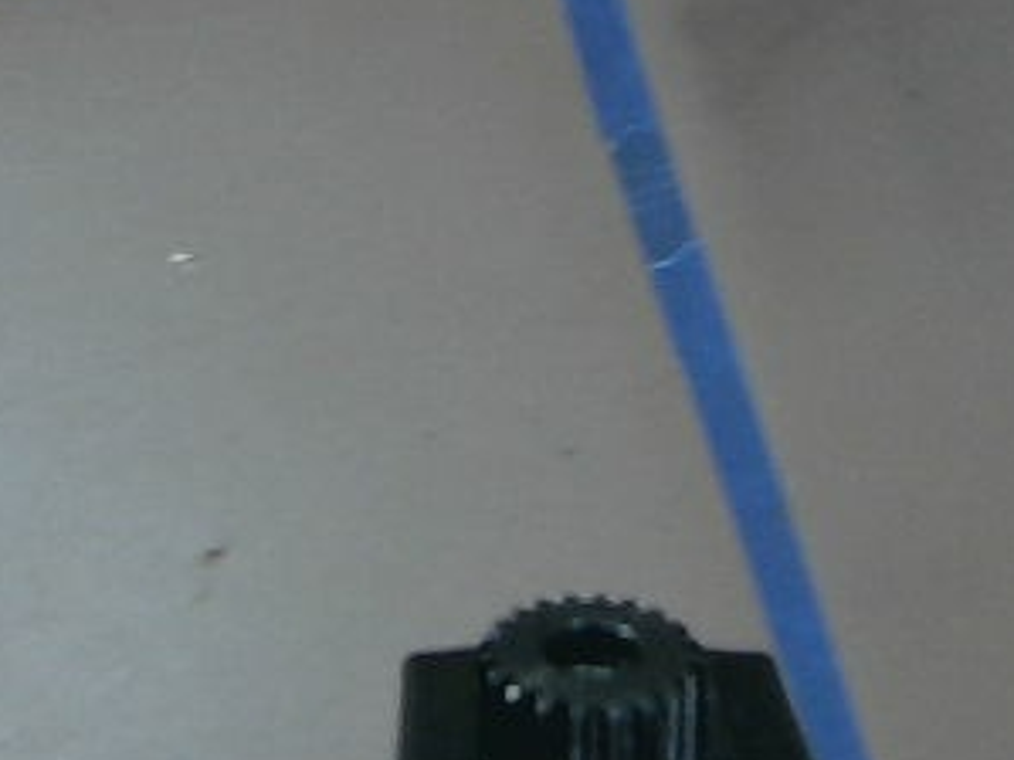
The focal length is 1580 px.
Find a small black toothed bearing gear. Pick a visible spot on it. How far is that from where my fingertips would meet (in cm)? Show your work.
Where the fingertips would meet: at (587, 751), depth ≈ 16.0 cm
Small black toothed bearing gear: at (588, 676), depth ≈ 15.2 cm
Ahead = object depth - fingertip depth = 15.2 - 16.0 = -0.8 cm
Right of the fingertips ≈ -0.1 cm
Down from the fingertips ≈ -1.0 cm
Total distance = sqrt(ahead^2 + right^2 + down^2) = sqrt((-0.8)^2 + (-0.1)^2 + (-1.0)^2) = 1.3 cm
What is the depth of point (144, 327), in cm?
27.2
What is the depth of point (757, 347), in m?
0.275
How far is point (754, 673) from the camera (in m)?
0.151
